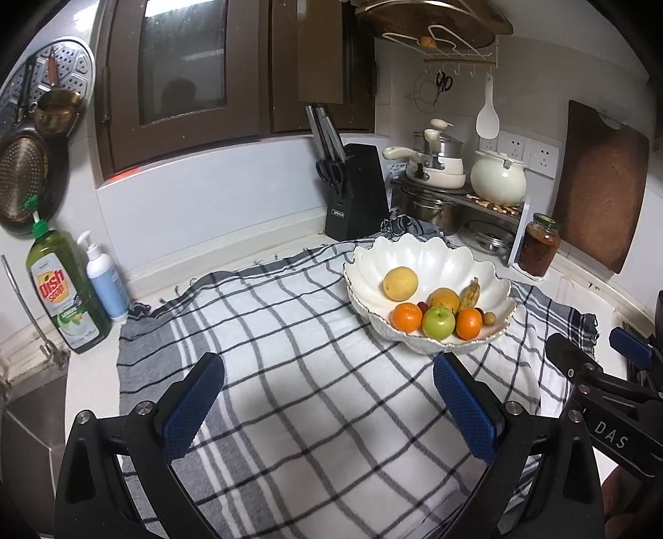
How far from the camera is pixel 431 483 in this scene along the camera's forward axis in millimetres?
185

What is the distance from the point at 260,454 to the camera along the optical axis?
8.70 inches

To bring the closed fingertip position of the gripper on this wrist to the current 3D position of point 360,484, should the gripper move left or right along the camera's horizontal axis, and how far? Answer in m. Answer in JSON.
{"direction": "right", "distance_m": 0.032}

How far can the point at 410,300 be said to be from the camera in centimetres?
42.9

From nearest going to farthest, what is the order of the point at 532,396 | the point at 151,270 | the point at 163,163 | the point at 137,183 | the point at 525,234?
the point at 532,396
the point at 137,183
the point at 163,163
the point at 151,270
the point at 525,234

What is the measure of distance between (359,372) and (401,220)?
0.441 m

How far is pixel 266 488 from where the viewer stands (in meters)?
0.188

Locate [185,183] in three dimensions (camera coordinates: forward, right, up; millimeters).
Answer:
(423, -283, 194)

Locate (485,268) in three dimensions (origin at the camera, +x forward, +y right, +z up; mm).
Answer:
(413, 295, 24)

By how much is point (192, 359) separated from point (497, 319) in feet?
1.533

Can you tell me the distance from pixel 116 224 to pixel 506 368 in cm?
72.2

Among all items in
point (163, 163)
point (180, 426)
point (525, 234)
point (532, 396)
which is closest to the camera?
point (180, 426)

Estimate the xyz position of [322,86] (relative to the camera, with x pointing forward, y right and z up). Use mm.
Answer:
(552, -17, 537)

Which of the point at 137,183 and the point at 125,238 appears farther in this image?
the point at 125,238

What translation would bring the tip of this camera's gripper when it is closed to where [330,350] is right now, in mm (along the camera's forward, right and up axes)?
(216, 4, -62)

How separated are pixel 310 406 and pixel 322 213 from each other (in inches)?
19.83

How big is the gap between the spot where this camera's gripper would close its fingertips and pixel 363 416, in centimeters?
18.3

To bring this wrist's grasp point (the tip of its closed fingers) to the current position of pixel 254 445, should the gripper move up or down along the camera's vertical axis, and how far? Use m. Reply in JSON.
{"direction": "down", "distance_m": 0.144}

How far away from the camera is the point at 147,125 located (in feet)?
1.130

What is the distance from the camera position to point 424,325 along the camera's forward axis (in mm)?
336

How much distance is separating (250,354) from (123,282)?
0.345m

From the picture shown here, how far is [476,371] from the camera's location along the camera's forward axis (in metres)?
0.300

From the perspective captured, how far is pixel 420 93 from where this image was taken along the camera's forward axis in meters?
0.593

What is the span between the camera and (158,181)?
38.3 cm

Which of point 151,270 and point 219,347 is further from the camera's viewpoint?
point 151,270

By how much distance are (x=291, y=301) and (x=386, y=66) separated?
2.428ft

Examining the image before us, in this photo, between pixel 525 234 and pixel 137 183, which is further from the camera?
pixel 525 234
